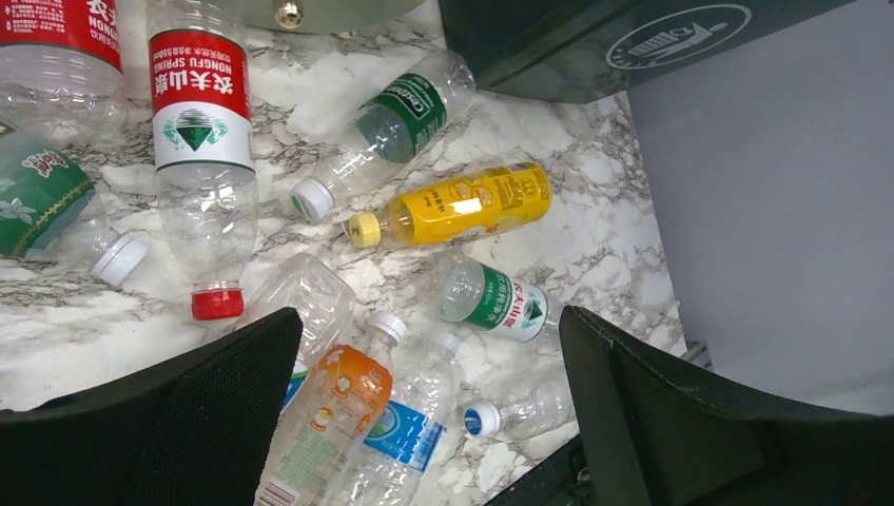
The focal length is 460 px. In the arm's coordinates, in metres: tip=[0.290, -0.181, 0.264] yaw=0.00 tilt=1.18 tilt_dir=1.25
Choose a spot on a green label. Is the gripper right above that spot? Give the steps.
Green label: at (44, 183)
Where the gripper would land: (237, 334)
Offset right in the picture ≈ -0.118 m
Offset up in the picture ≈ 0.076 m
Picture right, in the arm's axes = (cos(yaw), sin(yaw)) = (cos(0.00), sin(0.00)) = (1.000, 0.000)
Picture up, in the arm's axes = (-sin(yaw), cos(yaw)) = (0.000, 1.000)
Move = offset right × picture right + offset up × picture up = -0.118 × (1.000, 0.000) + 0.076 × (0.000, 1.000) = (-0.118, 0.076) m
New position = tip + move = (0.290, -0.181) + (-0.118, 0.076) = (0.172, -0.105) m
Length of the move = √((-0.118)² + 0.076²) = 0.140 m
Lined up (within 0.02 m)? 0.140 ≥ 0.02, so no
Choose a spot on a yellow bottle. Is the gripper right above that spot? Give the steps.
Yellow bottle: at (479, 205)
Where the gripper would land: (237, 334)
Offset right in the picture ≈ 0.192 m
Offset up in the picture ≈ 0.124 m
Picture right, in the arm's axes = (cos(yaw), sin(yaw)) = (cos(0.00), sin(0.00)) = (1.000, 0.000)
Picture up, in the arm's axes = (-sin(yaw), cos(yaw)) = (0.000, 1.000)
Move = offset right × picture right + offset up × picture up = 0.192 × (1.000, 0.000) + 0.124 × (0.000, 1.000) = (0.192, 0.124) m
New position = tip + move = (0.290, -0.181) + (0.192, 0.124) = (0.482, -0.057) m
Length of the move = √(0.192² + 0.124²) = 0.229 m
Lined up (within 0.02 m)? 0.229 ≥ 0.02, so no
